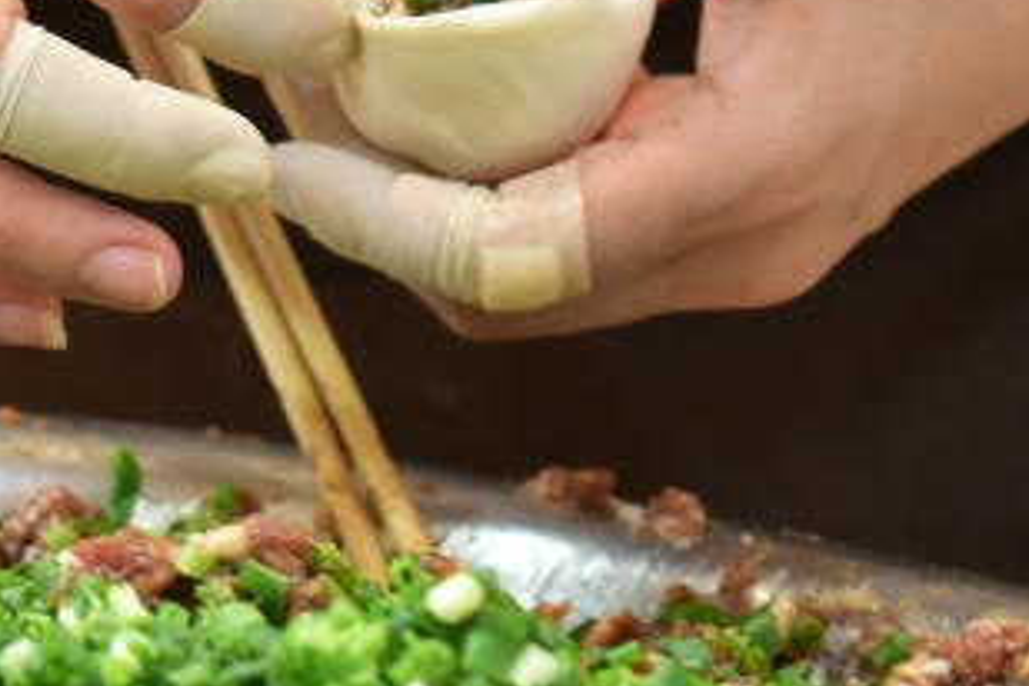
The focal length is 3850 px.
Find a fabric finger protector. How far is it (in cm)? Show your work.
Location: (444, 228)
Edges: (271, 188), (591, 261)
Apparent size = √((591 − 271)² + (261 − 188)²) = 328 px
Actual size ≈ 6.5 cm
Depth = focal length × actual size / apparent size = 3850 × 6.5 / 328 = 76.3 cm
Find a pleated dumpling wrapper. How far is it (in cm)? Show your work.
Location: (504, 68)
Edges: (354, 124), (654, 8)
Apparent size = √((654 − 354)² + (124 − 8)²) = 322 px
Actual size ≈ 6.4 cm
Depth = focal length × actual size / apparent size = 3850 × 6.4 / 322 = 76.5 cm
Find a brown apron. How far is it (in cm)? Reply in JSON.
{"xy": [797, 401], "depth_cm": 91.9}
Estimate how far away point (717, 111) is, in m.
0.768
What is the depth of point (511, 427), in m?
0.921
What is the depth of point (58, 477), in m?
0.846
